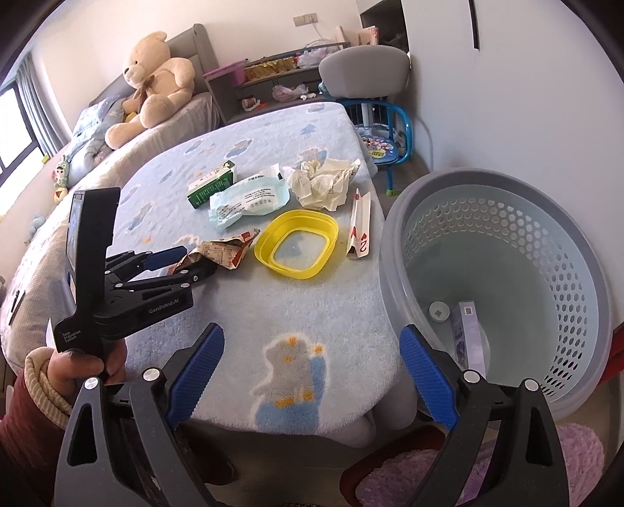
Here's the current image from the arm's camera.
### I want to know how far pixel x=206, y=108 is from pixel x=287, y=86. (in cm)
54.0 centimetres

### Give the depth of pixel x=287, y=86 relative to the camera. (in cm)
124.1 centimetres

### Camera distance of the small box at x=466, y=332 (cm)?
30.8 centimetres

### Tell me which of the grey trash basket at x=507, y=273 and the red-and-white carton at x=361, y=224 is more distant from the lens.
the grey trash basket

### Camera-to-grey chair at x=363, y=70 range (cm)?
65.7 centimetres

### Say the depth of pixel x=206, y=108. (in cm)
121.2 centimetres

